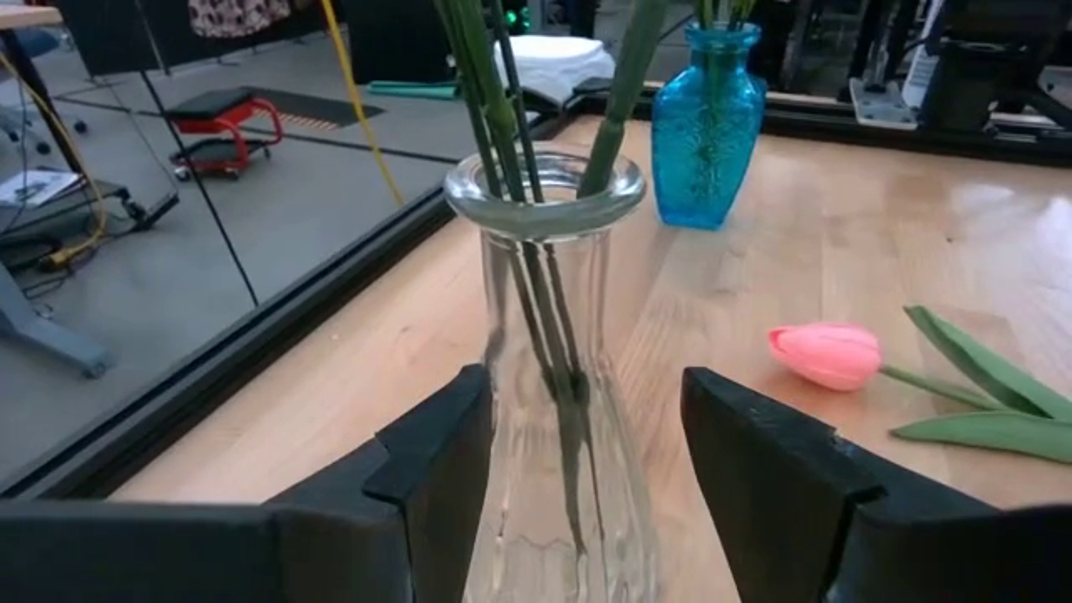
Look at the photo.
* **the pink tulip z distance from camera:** 24 cm.
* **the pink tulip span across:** 3 cm.
